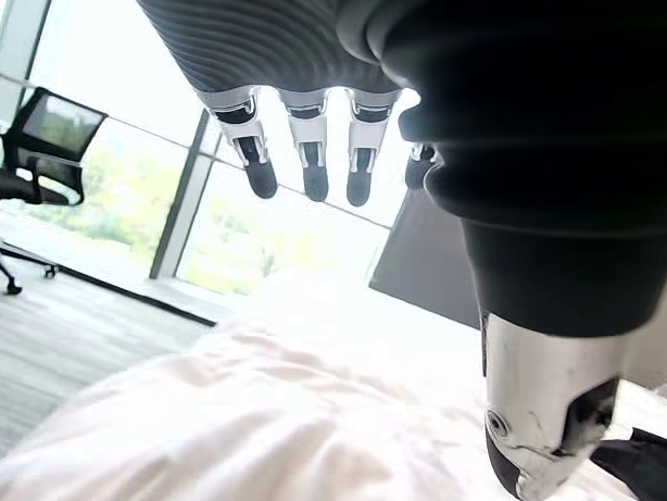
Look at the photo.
camera-nearest of the point at (587, 420) and the point at (402, 49) ... the point at (402, 49)
the point at (5, 416) ↔ the point at (587, 420) distance ... 1298 mm
depth reading for the point at (5, 416) ... 884 mm
distance the point at (228, 14) to the point at (67, 320) ... 1777 mm
